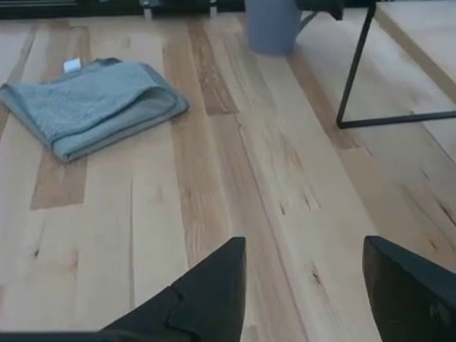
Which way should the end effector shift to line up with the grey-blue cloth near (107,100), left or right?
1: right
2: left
2
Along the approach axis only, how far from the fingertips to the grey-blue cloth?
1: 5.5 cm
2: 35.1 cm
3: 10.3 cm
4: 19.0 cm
2
